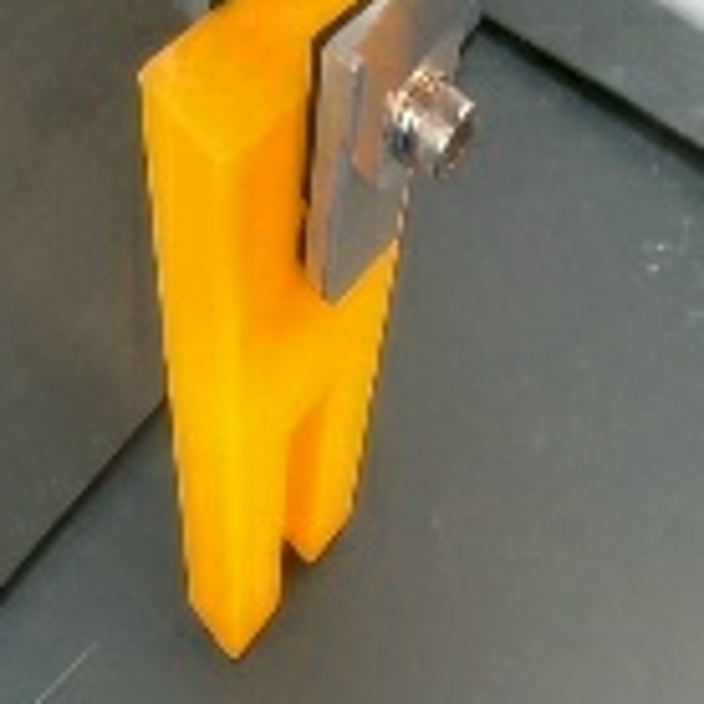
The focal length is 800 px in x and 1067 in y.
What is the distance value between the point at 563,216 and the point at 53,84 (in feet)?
0.660

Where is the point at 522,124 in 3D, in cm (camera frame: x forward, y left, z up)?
(35.6, -7.2, 7.3)

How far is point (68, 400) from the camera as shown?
0.244m

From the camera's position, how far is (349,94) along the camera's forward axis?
0.374 feet

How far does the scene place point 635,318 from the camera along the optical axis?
1.027ft

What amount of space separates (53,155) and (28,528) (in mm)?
87

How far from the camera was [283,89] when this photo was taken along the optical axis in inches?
4.96

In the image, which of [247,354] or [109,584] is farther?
[109,584]

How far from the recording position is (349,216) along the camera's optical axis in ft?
0.446

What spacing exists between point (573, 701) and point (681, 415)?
0.304 feet

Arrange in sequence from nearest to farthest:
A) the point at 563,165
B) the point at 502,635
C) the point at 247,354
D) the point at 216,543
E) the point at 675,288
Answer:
the point at 247,354, the point at 216,543, the point at 502,635, the point at 675,288, the point at 563,165

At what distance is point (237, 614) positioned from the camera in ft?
0.725

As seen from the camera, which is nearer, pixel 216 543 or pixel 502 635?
pixel 216 543

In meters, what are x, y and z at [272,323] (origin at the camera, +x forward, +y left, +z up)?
(0.153, 0.015, 0.004)

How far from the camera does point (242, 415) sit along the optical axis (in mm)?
163

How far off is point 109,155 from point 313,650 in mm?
134

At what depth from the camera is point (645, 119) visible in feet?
1.184

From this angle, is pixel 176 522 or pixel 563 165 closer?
pixel 176 522

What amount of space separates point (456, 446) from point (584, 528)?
1.75 inches

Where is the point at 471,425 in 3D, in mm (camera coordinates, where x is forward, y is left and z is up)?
(284, -40, -19)

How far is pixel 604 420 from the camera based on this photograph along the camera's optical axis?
291 mm

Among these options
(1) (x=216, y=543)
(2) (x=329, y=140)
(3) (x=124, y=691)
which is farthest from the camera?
(3) (x=124, y=691)

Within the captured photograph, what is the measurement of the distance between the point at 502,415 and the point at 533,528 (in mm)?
33
